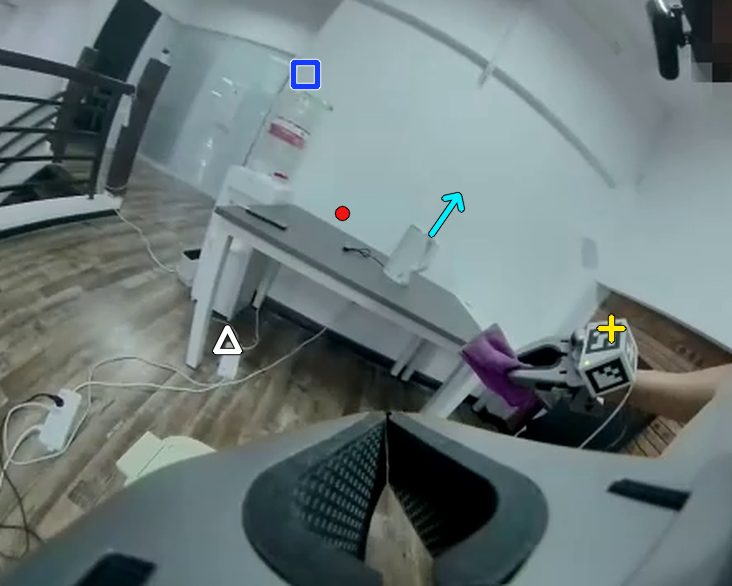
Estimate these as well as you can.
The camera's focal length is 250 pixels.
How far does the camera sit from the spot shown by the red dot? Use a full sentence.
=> From the viewpoint of this photo, the spot shown by the red dot is 1.48 meters away.
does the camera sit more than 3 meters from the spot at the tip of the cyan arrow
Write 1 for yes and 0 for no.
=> 0
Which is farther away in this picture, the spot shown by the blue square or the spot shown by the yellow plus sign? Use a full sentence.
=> Of the spot shown by the blue square and the spot shown by the yellow plus sign, the camera is farther from the spot shown by the blue square.
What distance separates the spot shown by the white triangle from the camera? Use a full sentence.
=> The spot shown by the white triangle has a depth from the camera of 1.28 meters.
